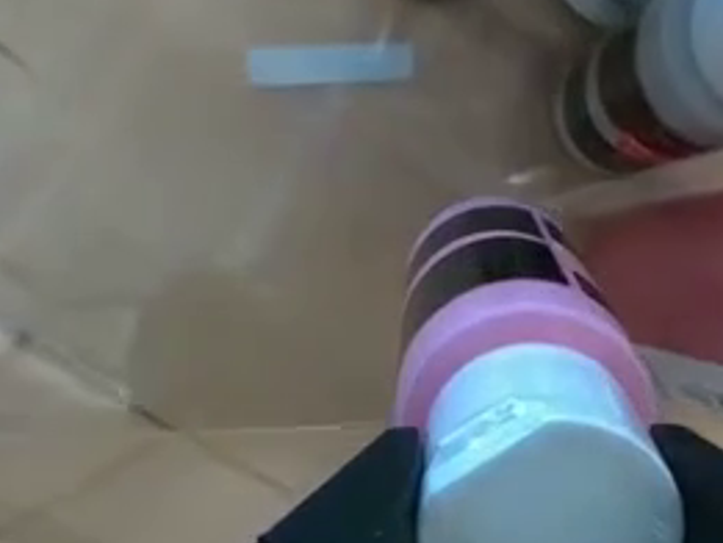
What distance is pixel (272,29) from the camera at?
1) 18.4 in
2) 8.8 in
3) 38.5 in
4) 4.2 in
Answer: 2
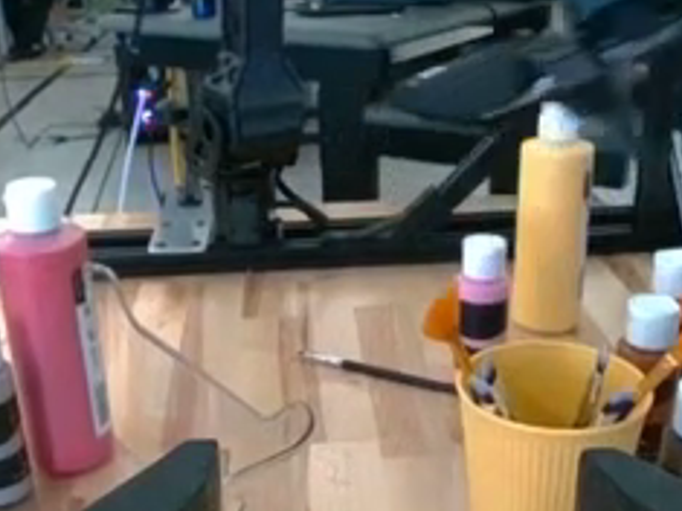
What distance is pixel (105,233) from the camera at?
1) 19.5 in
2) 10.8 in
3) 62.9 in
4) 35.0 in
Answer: 4
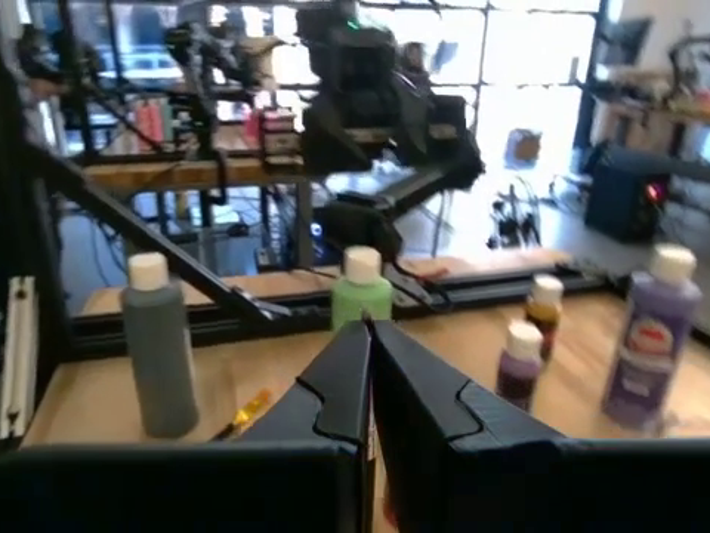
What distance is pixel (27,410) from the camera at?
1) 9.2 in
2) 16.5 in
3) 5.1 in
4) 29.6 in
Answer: 2
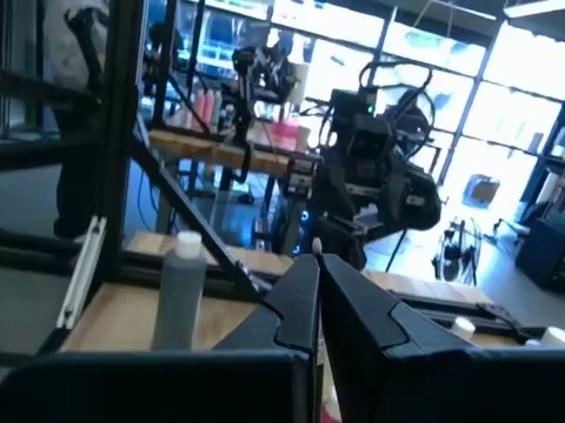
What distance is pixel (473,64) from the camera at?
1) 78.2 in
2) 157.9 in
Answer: 2
